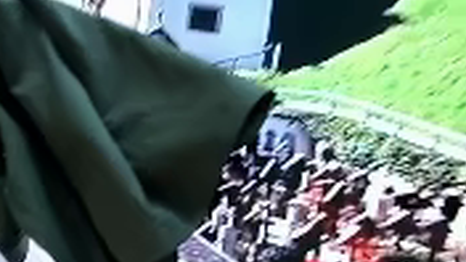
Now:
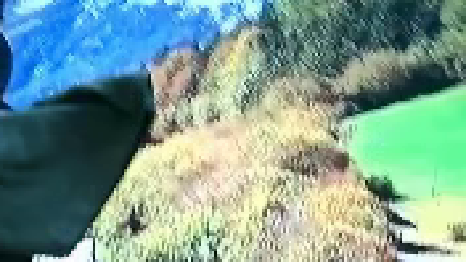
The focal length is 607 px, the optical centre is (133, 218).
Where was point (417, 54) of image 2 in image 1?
out of view
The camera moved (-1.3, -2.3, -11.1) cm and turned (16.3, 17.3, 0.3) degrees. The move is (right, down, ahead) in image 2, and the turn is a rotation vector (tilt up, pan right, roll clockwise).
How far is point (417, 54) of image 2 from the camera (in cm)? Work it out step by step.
Same point in image 1: out of view, so can't triangulate
Depth ≈ 49.6 cm
